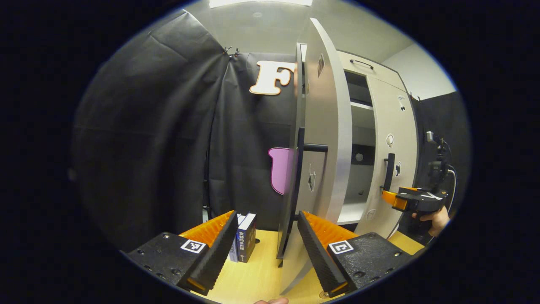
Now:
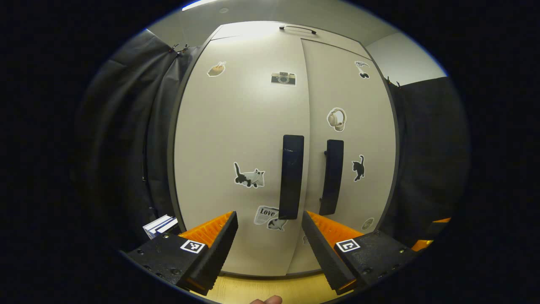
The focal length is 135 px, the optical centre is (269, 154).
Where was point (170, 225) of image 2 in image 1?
[248, 220]
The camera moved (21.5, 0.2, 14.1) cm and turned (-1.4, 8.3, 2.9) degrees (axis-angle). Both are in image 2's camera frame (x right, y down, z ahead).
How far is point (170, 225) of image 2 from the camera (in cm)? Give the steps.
Same point in image 1: (248, 220)
Lens distortion: too large to triangulate
Depth by eye ≈ 31.0 cm
